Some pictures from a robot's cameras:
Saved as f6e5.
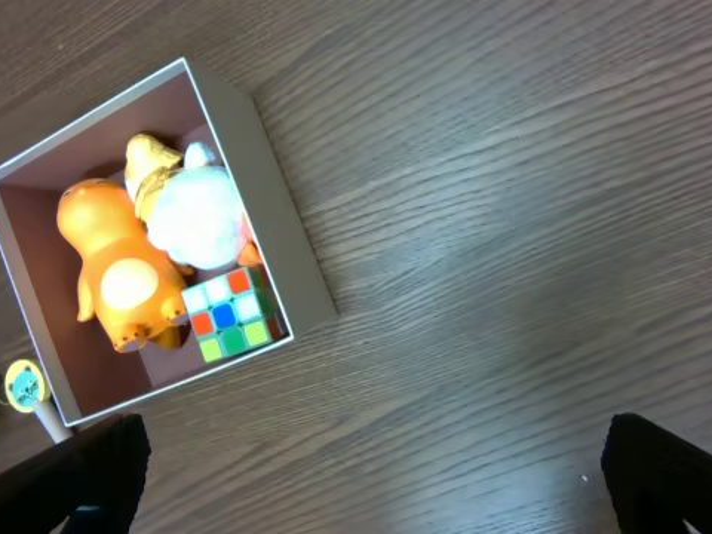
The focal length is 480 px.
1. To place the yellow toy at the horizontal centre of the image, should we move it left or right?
Right.
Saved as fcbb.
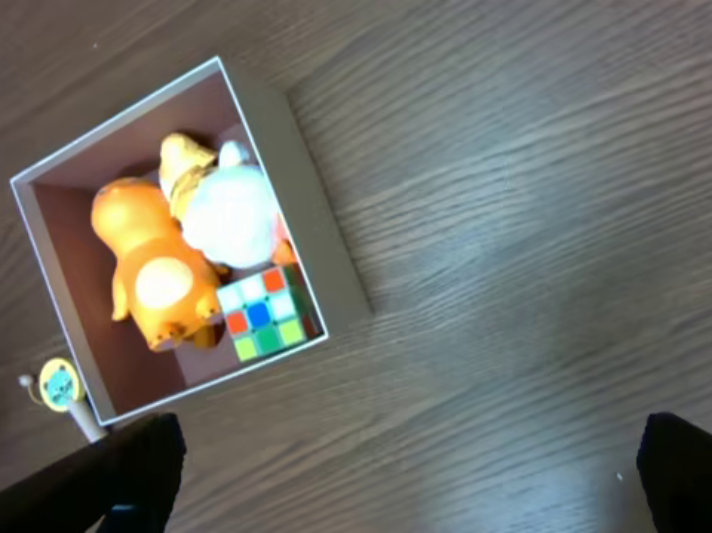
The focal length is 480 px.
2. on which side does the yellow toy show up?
Left.
